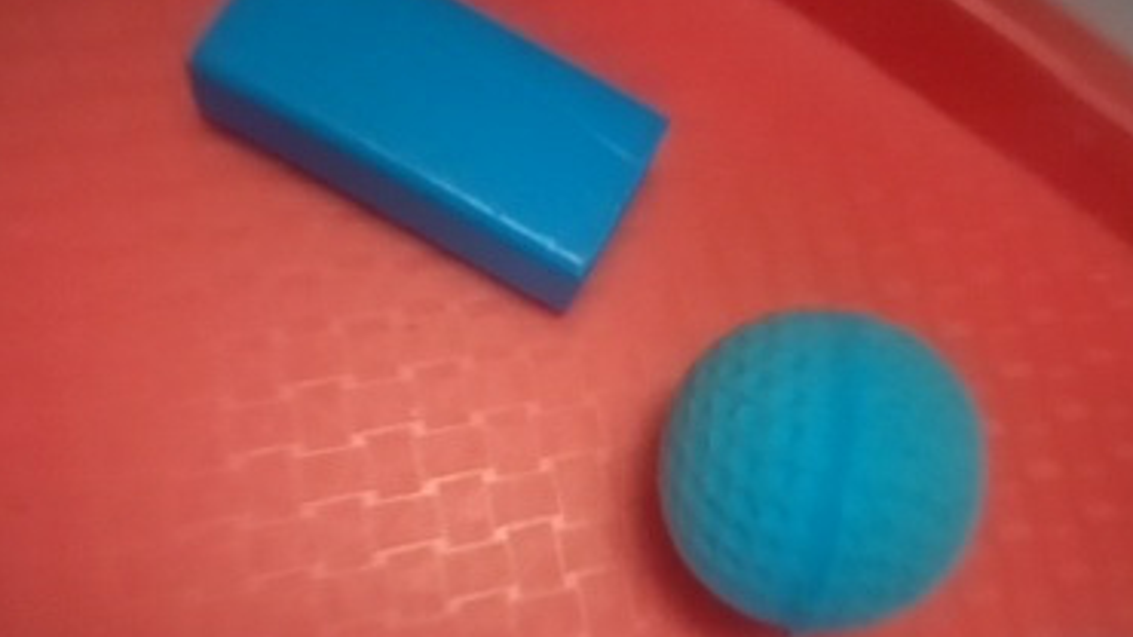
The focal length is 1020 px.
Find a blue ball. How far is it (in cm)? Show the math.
Pixel: (822, 470)
Edges: (659, 473), (984, 473)
Apparent size = 984 - 659 = 325 px
True size ≈ 3.8 cm
Distance = focal length × true size / apparent size = 1020 × 3.8 / 325 = 11.9 cm
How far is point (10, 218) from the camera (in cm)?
13.5
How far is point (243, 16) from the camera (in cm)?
13.0
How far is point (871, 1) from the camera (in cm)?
16.1
